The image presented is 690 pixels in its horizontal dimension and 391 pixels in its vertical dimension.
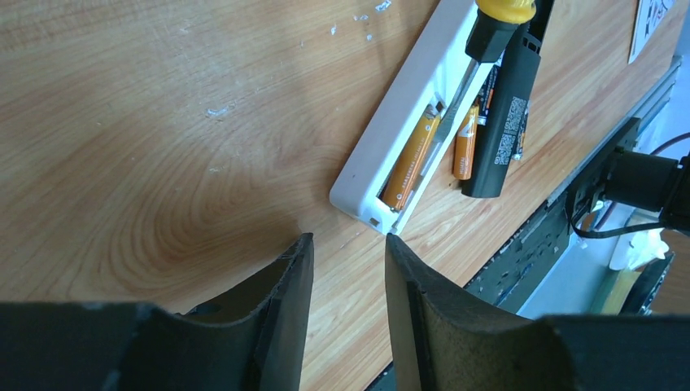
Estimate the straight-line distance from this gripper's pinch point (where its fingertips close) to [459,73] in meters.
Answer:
0.086

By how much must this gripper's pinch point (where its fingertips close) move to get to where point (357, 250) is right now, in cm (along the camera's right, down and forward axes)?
(0.5, 0.8, 2.8)

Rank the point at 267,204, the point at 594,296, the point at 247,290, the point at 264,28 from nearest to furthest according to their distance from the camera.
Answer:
the point at 247,290
the point at 264,28
the point at 267,204
the point at 594,296

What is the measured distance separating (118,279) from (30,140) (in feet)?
0.148

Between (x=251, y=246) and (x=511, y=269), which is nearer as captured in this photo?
(x=251, y=246)

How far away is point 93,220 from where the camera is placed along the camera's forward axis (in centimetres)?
9.7

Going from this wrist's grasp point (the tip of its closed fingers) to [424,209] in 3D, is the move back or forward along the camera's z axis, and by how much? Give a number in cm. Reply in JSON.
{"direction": "forward", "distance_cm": 5.6}

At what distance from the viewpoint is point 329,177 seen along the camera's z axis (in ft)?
0.489

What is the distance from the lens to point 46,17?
0.257 feet

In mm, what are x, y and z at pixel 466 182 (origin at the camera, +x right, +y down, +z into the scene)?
(71, -10, 217)

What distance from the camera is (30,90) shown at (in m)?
0.080

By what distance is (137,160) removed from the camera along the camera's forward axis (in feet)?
0.326

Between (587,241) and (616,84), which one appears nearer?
(616,84)

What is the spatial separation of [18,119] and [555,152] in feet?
1.169

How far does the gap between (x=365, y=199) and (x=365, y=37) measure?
0.210 feet

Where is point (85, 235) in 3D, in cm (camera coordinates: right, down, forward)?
(-7.4, 1.0, 9.6)

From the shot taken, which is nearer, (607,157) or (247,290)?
(247,290)

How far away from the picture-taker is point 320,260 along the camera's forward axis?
0.533 ft

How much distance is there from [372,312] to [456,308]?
0.134 m

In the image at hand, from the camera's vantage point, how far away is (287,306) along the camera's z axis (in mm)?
83

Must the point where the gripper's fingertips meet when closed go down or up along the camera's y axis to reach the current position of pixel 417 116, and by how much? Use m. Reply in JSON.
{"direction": "up", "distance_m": 0.051}

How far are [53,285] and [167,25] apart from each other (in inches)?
3.05

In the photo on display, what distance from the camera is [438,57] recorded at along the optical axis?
0.469 feet

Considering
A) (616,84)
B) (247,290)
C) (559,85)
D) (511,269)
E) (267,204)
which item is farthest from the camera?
(616,84)

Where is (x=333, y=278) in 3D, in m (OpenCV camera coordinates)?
(-0.009, 0.039, 0.172)

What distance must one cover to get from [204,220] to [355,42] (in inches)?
3.42

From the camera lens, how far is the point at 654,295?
732 mm
